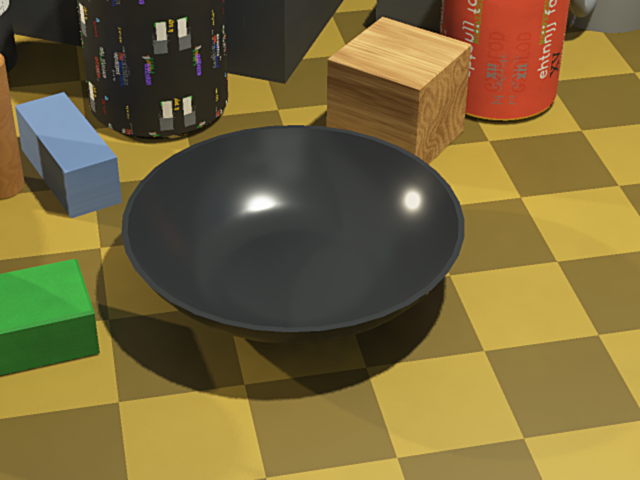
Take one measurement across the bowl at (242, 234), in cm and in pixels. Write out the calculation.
Physical span ≈ 16.4 cm
Endpoints: (121, 234), (463, 234)
Span in the image = 463 - 121 = 342 px
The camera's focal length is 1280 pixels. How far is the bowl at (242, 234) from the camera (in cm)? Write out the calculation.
Distance = focal length × physical span / span in the image = 1280 × 16.4 / 342 = 61.4 cm
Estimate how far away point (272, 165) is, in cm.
69.0
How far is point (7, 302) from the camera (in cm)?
59.3
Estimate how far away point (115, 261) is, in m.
0.66
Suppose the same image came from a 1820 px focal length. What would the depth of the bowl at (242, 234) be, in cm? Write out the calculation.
Distance = focal length × physical span / span in the image = 1820 × 16.4 / 342 = 87.3 cm
